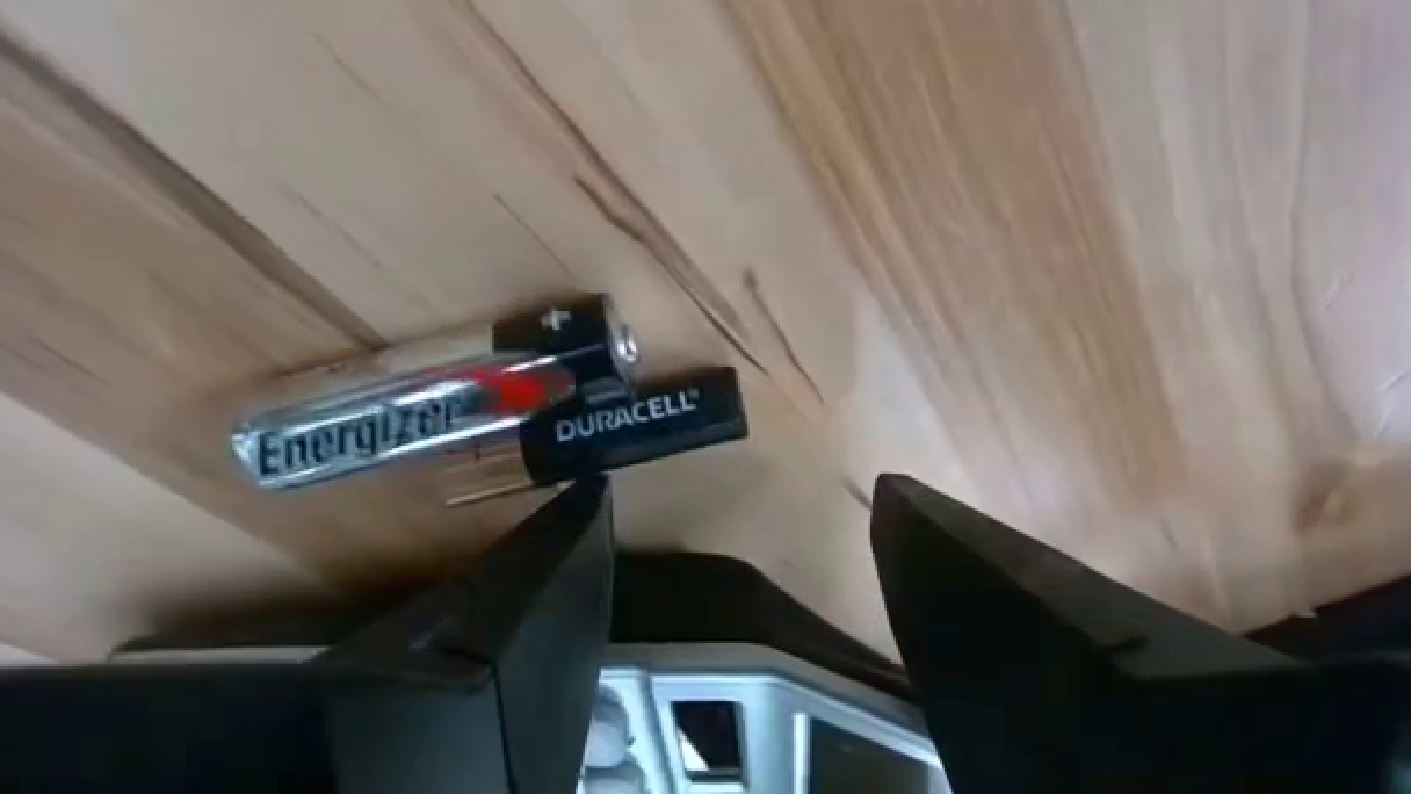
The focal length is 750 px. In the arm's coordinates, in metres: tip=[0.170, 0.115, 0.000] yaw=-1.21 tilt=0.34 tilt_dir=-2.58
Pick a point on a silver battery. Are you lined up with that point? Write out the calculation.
Silver battery: at (428, 423)
Spot straight below the gripper: (743, 434)
Offset right in the image ~ -0.044 m
Offset up in the image ~ 0.016 m
Image right, in the arm's axes = (cos(yaw), sin(yaw)) = (cos(-1.21), sin(-1.21)) = (0.353, -0.936)
Image up, in the arm's axes = (-sin(yaw), cos(yaw)) = (0.936, 0.353)
Move = offset right * image right + offset up * image up = -0.044 * (0.353, -0.936) + 0.016 * (0.936, 0.353) = (-0.001, 0.047) m
Goal = tip + move = (0.170, 0.115) + (-0.001, 0.047) = (0.169, 0.162) m
Length of the move = sqrt((-0.001)**2 + 0.047**2) = 0.047 m
Lined up (within 0.02 m)? 0.047 >= 0.02, so no
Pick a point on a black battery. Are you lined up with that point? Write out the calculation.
Black battery: at (632, 414)
Spot straight below the gripper: (743, 434)
Offset right in the image ~ -0.018 m
Offset up in the image ~ 0.013 m
Image right, in the arm's axes = (cos(yaw), sin(yaw)) = (cos(-1.21), sin(-1.21)) = (0.353, -0.936)
Image up, in the arm's axes = (-sin(yaw), cos(yaw)) = (0.936, 0.353)
Move = offset right * image right + offset up * image up = -0.018 * (0.353, -0.936) + 0.013 * (0.936, 0.353) = (0.006, 0.021) m
Goal = tip + move = (0.170, 0.115) + (0.006, 0.021) = (0.176, 0.136) m
Length of the move = sqrt(0.006**2 + 0.021**2) = 0.022 m
Lined up (within 0.02 m)? 0.022 >= 0.02, so no
